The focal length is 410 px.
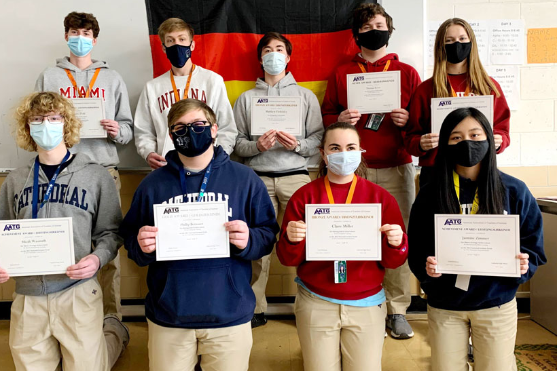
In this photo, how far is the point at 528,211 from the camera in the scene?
6.98 feet

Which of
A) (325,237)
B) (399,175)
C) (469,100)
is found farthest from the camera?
(399,175)

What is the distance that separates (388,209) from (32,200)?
1.97 m

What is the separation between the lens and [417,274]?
226cm

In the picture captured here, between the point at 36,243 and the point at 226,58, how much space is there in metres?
2.11

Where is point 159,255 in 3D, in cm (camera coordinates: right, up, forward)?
(-59, -35, 202)

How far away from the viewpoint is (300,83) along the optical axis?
3.49 metres

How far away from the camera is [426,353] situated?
106 inches

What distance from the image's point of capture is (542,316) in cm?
321

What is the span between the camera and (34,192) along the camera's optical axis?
7.35 ft

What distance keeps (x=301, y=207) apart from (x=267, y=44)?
1478mm

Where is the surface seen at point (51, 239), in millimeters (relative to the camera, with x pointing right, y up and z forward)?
(-1180, -282, 2097)

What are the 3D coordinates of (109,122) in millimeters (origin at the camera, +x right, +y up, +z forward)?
(-1231, 459, 2950)

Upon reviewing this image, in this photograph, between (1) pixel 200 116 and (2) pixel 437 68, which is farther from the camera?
(2) pixel 437 68

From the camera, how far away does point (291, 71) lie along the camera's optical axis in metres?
3.49

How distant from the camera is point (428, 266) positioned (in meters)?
2.08

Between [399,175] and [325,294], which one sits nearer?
[325,294]

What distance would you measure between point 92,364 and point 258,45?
97.8 inches

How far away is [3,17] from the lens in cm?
343

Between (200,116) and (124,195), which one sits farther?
(124,195)

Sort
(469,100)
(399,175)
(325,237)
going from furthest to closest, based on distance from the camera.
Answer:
(399,175) > (469,100) > (325,237)

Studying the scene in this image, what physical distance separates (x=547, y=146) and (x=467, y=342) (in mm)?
2209

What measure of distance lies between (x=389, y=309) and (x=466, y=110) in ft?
5.39
